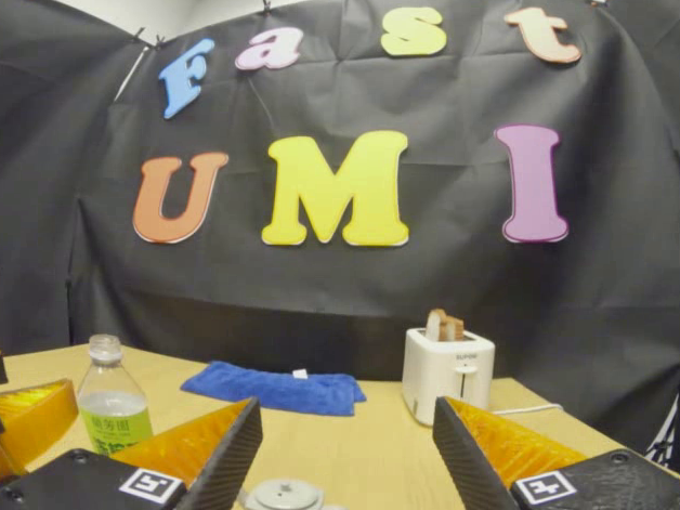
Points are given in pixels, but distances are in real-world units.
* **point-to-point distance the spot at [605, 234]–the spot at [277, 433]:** 31.2 inches
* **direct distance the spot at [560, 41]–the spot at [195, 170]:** 47.2 inches
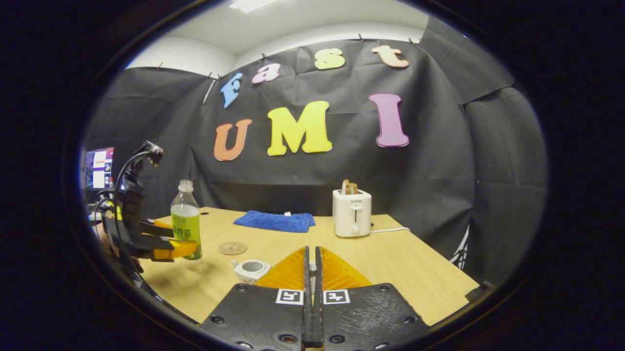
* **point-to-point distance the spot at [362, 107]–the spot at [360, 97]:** 3.2 inches
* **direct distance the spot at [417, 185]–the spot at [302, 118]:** 27.0 inches
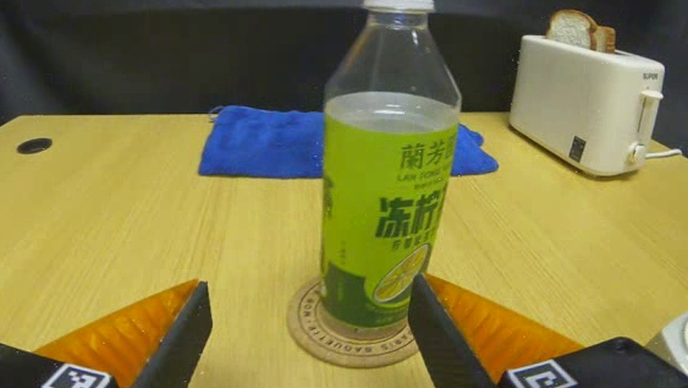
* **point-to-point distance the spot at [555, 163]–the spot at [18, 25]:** 32.1 inches
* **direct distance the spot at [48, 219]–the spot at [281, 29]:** 15.0 inches
